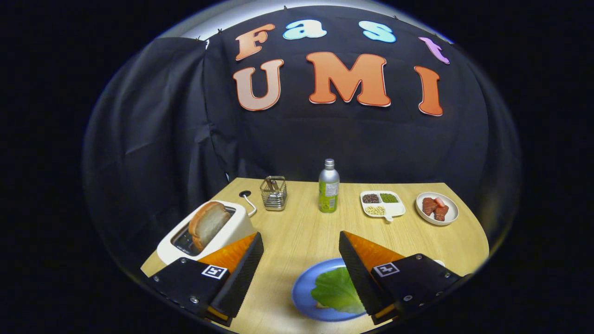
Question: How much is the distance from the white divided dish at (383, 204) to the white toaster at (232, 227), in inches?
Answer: 19.3 in

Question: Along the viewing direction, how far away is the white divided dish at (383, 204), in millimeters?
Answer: 483 mm

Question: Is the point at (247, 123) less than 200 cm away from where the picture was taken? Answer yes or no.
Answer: yes

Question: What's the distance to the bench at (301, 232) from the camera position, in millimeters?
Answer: 417 mm

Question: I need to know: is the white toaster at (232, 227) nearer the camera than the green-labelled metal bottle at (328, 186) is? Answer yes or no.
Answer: yes

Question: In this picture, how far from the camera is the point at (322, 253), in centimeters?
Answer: 33.3 cm

